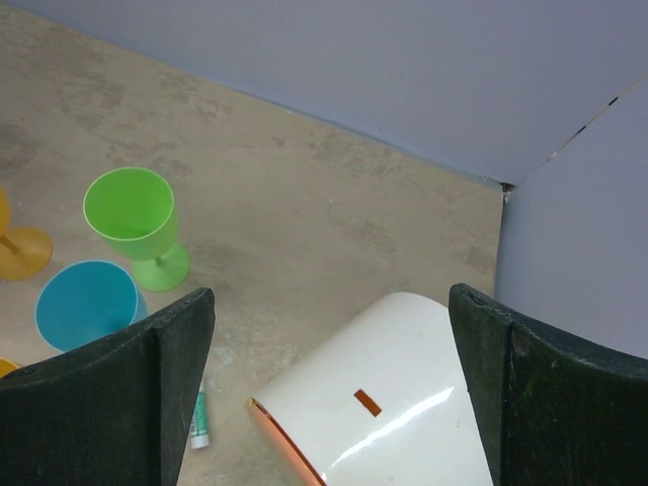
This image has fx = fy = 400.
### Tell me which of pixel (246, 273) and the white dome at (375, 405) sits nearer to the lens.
The white dome at (375, 405)

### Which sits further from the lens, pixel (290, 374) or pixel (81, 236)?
Pixel (81, 236)

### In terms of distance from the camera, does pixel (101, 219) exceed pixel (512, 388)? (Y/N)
Y

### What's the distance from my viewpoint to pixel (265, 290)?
55.2 cm

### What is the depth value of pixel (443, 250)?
63.5 cm

